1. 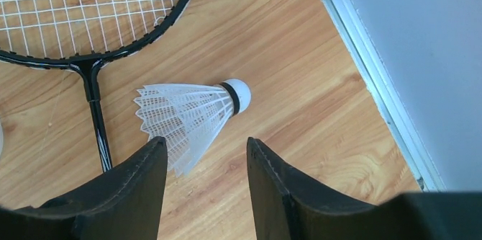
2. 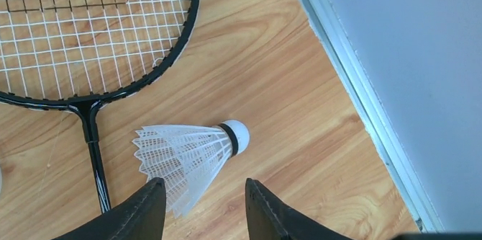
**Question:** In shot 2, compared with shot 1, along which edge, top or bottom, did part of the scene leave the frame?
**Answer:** Bottom

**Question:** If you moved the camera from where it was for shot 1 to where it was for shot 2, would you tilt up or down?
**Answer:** Up

